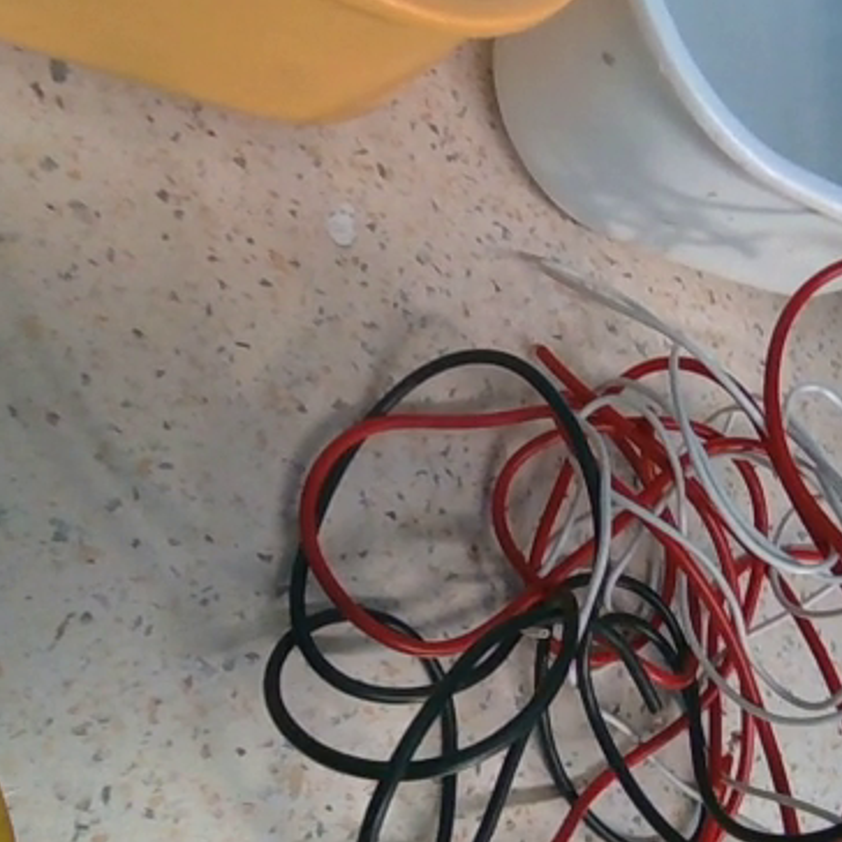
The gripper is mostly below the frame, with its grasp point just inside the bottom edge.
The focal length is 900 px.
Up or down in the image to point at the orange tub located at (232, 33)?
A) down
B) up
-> B
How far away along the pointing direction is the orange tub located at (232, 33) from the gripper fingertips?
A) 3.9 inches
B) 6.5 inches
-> A
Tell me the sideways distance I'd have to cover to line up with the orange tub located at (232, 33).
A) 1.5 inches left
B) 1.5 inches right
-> A
